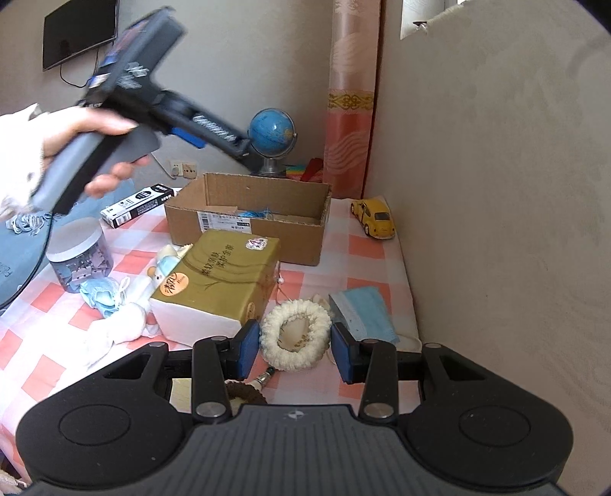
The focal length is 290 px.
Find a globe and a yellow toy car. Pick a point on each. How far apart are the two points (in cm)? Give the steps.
Globe: pixel (272, 133), depth ≈ 106.8 cm
Yellow toy car: pixel (372, 212), depth ≈ 44.8 cm
Offset across the image ≈ 49.6 cm
Depth offset = 106.8 - 44.8 = 62.0 cm
Total distance = sqrt(offset across the image^2 + depth offset^2) = sqrt(49.6^2 + 62.0^2) = 79.4 cm
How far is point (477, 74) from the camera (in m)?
0.179
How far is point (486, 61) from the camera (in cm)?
15.8
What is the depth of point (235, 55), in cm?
104.0
